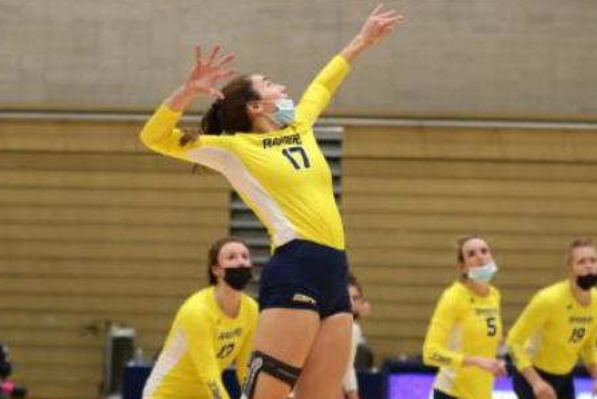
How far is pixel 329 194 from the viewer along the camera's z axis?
18.7 ft

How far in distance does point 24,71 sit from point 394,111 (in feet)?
19.7

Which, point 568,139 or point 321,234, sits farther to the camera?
point 568,139

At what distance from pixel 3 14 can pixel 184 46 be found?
9.92 ft

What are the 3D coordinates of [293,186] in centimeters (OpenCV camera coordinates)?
(-2, -5, 555)

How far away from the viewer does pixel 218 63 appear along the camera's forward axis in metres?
5.76

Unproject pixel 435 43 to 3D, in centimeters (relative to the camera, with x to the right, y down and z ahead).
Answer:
(218, -247, 2076)

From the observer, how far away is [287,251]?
5.49 m

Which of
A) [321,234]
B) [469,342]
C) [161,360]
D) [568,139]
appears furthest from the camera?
[568,139]

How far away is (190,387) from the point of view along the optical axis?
724 cm

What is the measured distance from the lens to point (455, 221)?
20.6m

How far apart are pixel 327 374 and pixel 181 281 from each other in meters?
15.5

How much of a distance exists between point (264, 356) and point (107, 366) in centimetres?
1552

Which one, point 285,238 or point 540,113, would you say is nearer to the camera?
point 285,238

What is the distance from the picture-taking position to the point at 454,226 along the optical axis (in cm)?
2057

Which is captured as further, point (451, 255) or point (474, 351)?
point (451, 255)

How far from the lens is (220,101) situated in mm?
5904

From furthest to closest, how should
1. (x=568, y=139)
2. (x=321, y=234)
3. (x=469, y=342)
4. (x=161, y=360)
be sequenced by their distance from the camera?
1. (x=568, y=139)
2. (x=469, y=342)
3. (x=161, y=360)
4. (x=321, y=234)

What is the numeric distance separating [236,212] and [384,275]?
8.59ft

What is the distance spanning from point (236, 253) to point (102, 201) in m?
14.3

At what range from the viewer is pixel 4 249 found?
21147mm

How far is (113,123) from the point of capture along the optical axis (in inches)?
833

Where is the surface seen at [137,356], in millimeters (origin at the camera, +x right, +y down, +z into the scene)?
(-2181, 2127, 17740)
